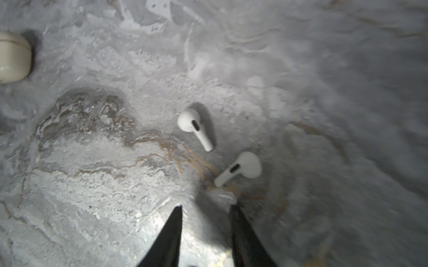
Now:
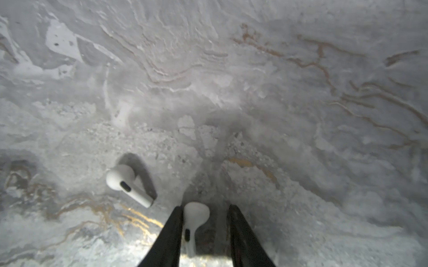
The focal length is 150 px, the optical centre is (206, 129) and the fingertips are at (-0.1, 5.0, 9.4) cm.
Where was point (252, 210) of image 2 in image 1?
[312, 180]
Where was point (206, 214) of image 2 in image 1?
[257, 167]
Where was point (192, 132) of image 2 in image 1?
[260, 92]
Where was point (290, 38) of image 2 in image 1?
[390, 6]
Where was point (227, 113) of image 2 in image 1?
[299, 78]
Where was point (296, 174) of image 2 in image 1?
[372, 152]
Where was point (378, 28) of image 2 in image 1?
out of view
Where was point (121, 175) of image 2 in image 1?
[193, 115]
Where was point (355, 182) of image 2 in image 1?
out of view
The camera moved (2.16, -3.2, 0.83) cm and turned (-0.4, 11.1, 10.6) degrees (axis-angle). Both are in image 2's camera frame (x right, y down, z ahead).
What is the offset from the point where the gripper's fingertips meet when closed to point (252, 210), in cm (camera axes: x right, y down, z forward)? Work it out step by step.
Match in image 1: (312, 180)
Lens distortion: small
Corrected for the turn = (312, 180) rotated by (0.4, -11.1, -10.6) degrees = (280, 158)
Disparity in y = 158 - 210 = -52 px
Pixels from centre = 158 - 129 = 29 px
Depth = (focal length * move down - pixels from centre * move ahead) / disparity = (150 * (-3.2) - 29 * 0.83) / (-52) = (-480 - 24.07) / (-52) = -504.07 / (-52) = 9.7 cm
Right of the camera ≈ 3.0 cm
Down from the camera ≈ 4.9 cm
From the fingertips = (right, down, depth) - fingertips = (3.0, 4.9, 9.7) - (-0.1, 5.0, 9.4) = (3.1, -0.1, 0.3) cm
Would the fingertips close on that exact spot? maybe
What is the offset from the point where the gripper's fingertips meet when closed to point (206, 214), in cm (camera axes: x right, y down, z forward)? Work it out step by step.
Match in image 1: (257, 167)
Lens distortion: small
Corrected for the turn = (257, 167) rotated by (0.4, -11.1, -10.6) degrees = (232, 157)
Disparity in y = 157 - 214 = -57 px
Pixels from centre = 157 - 129 = 28 px
Depth = (focal length * move down - pixels from centre * move ahead) / disparity = (150 * (-3.2) - 28 * 0.83) / (-57) = (-480 - 23.24) / (-57) = -503.24 / (-57) = 8.8 cm
Right of the camera ≈ 0.0 cm
Down from the camera ≈ 4.7 cm
From the fingertips = (right, down, depth) - fingertips = (0.0, 4.7, 8.8) - (-0.1, 5.0, 9.4) = (0.1, -0.3, -0.6) cm
Would the fingertips close on that exact spot? yes
